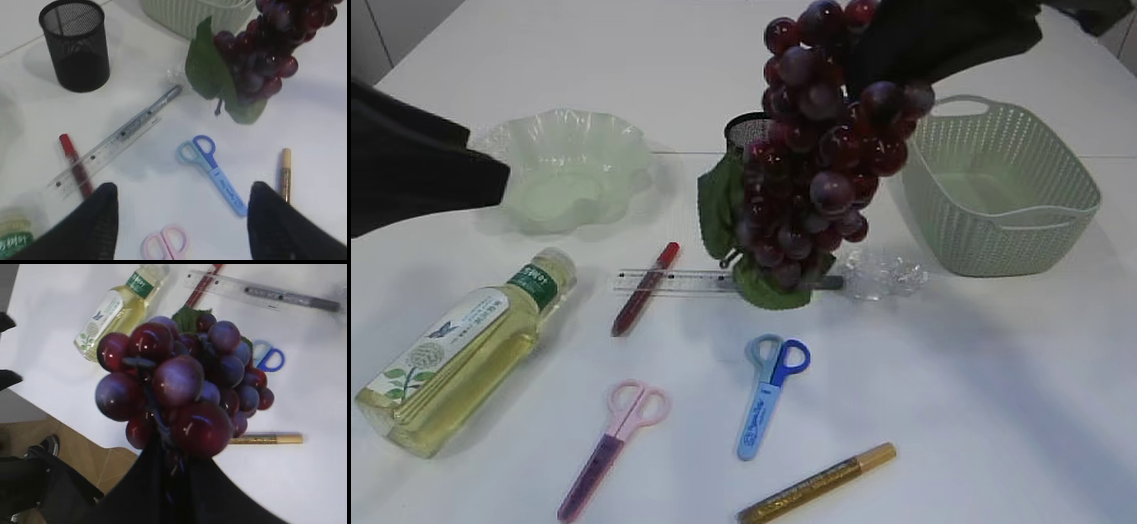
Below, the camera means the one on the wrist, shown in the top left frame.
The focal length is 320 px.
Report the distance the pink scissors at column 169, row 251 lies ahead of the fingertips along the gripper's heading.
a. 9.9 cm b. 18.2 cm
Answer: b.
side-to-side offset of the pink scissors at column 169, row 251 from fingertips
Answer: 1.3 cm left
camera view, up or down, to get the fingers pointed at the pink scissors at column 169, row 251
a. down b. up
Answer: a.
